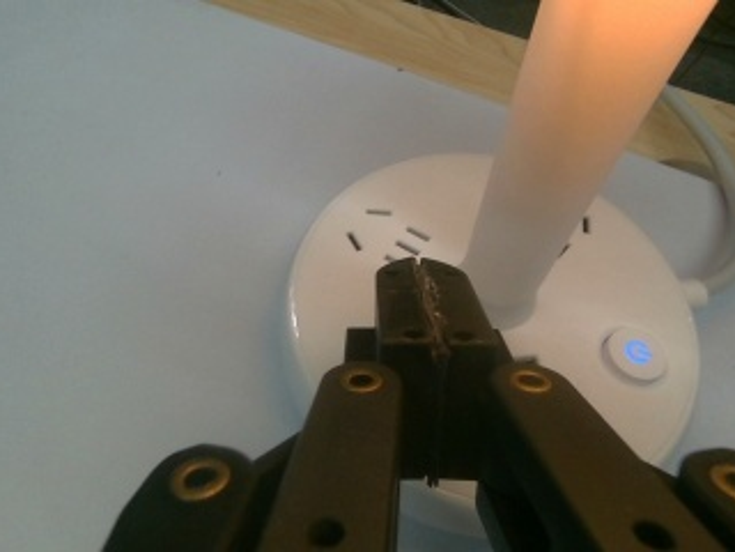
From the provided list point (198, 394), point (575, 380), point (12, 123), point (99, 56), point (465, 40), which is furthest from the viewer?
point (465, 40)

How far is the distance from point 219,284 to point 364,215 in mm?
58

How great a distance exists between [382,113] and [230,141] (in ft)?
0.228

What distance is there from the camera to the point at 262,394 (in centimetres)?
15.3

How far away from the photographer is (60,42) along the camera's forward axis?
24.8cm

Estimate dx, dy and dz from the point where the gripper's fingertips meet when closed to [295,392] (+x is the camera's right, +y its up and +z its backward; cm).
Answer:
(-2.8, -2.5, -2.3)

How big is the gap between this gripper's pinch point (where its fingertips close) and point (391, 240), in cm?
4.2

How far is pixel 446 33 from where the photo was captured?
11.89 inches

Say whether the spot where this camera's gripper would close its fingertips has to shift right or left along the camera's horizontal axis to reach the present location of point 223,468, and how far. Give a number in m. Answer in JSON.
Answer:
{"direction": "left", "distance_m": 0.025}

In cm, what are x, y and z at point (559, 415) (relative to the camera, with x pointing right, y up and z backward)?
(2.5, -1.8, -6.4)

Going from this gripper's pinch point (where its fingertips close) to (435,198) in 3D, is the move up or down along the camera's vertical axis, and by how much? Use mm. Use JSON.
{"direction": "up", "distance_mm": 31}

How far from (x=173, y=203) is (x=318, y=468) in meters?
0.164

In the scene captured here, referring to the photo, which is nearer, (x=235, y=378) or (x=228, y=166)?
(x=235, y=378)

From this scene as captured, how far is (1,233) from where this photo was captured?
0.182m

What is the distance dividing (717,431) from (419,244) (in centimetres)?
11.0

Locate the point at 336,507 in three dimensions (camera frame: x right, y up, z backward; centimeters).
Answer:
(-0.3, -2.3, -4.9)

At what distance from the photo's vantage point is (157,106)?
224mm

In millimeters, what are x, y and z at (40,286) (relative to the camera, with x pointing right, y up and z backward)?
(-112, -4, -170)

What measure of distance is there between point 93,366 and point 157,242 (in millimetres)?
50

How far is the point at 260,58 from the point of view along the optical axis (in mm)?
249

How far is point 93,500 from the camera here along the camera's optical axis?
0.440 feet

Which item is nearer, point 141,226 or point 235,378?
point 235,378

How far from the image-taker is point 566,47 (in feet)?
0.246

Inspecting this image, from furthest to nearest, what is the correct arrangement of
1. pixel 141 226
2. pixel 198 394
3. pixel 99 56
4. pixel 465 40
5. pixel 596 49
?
pixel 465 40 → pixel 99 56 → pixel 141 226 → pixel 198 394 → pixel 596 49

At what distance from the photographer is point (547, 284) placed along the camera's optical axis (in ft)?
0.476

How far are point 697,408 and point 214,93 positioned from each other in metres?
0.230
